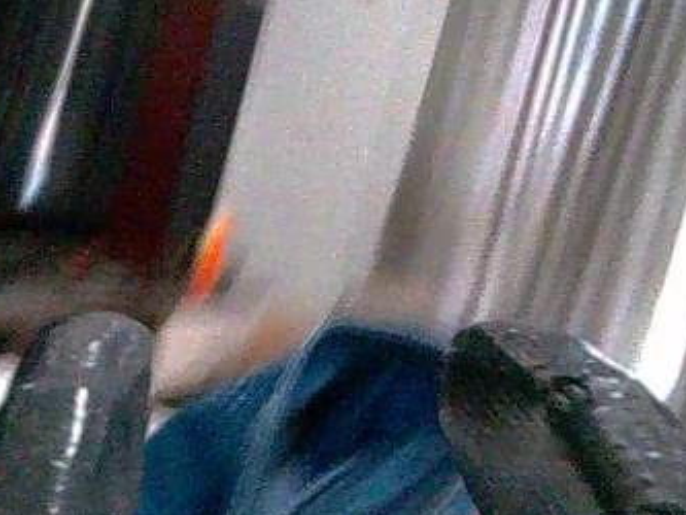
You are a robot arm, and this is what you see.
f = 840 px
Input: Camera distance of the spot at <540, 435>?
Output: 0.081 meters
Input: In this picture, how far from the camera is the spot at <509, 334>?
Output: 0.092 meters
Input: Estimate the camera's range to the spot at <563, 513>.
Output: 0.075 meters
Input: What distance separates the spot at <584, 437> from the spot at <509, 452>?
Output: 0.015 meters
